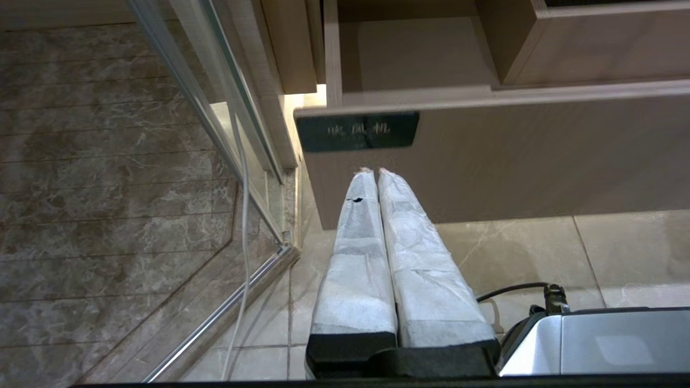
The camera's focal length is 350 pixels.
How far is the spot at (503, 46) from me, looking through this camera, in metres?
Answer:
0.490 metres
